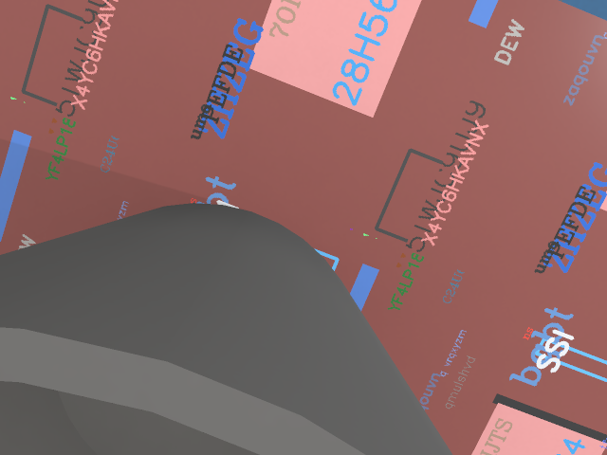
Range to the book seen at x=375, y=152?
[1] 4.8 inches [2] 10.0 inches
1
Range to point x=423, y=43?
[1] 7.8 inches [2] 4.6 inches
2
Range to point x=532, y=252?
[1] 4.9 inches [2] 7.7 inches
1
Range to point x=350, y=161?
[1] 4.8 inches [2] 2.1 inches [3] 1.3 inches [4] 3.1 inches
1
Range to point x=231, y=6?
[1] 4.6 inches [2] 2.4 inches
1
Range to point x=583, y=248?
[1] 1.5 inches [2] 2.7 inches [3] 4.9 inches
3
